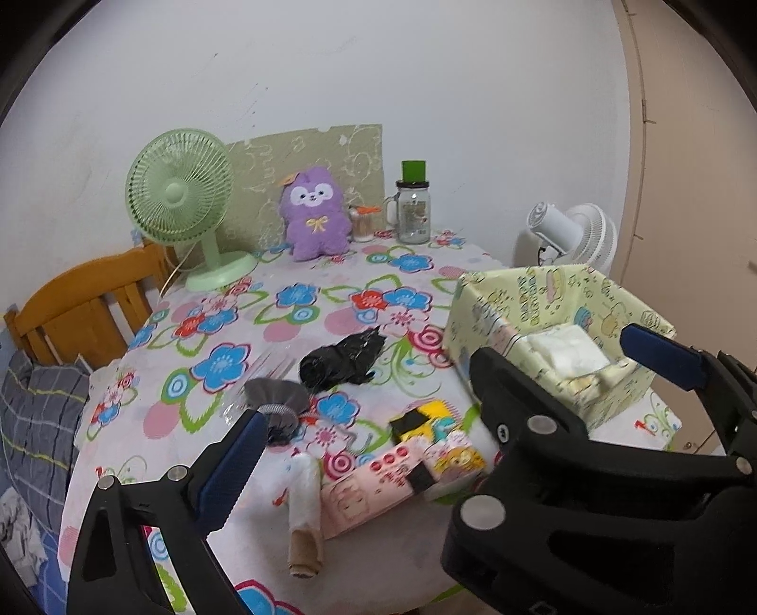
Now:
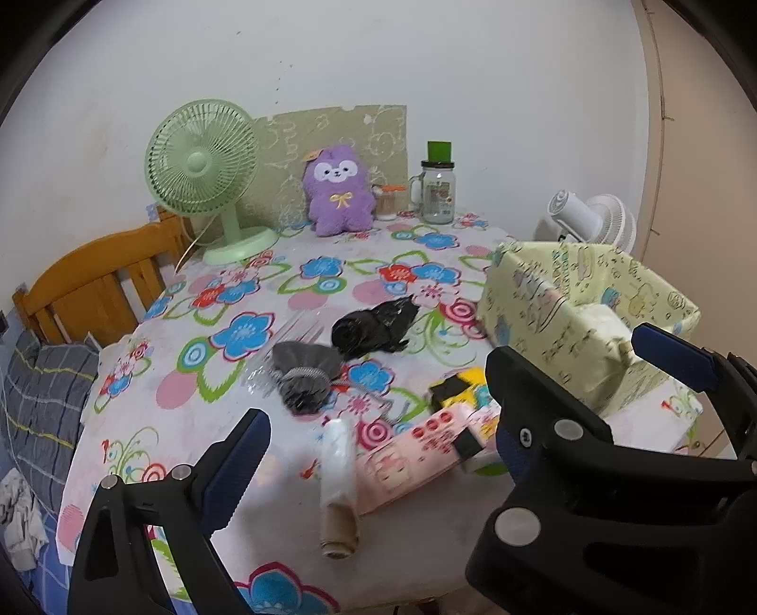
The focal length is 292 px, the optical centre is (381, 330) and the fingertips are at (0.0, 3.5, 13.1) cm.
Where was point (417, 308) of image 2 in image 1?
[384, 339]
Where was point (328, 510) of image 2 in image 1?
[293, 536]
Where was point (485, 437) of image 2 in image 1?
[440, 471]
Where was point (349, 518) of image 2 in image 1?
[312, 544]
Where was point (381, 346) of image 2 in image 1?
[347, 378]
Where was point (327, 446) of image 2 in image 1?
[294, 477]
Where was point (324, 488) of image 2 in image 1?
[291, 516]
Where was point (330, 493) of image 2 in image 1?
[296, 521]
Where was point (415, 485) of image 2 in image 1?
[373, 514]
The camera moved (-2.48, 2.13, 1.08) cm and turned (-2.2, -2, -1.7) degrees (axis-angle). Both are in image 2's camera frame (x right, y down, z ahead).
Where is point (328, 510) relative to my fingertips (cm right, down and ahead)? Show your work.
Match in image 1: (293, 536)
Lens distortion: too large to triangulate
Depth ≈ 14.3 cm
Right of the camera ≈ -3.0 cm
Down from the camera ≈ 10.3 cm
From the fingertips = (right, down, depth) - fingertips = (-3.0, 10.3, 14.3) - (0.0, 3.5, 13.1) = (-3.0, 6.8, 1.2) cm
Is that point where the fingertips would close? no
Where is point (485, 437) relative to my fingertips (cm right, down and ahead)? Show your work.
Match in image 1: (440, 471)
Lens distortion: too large to triangulate
Depth ≈ 18.0 cm
Right of the camera ≈ 7.1 cm
Down from the camera ≈ 7.3 cm
From the fingertips = (right, down, depth) - fingertips = (7.1, 7.3, 18.0) - (0.0, 3.5, 13.1) = (7.1, 3.8, 4.9) cm
Is that point where the fingertips would close? no
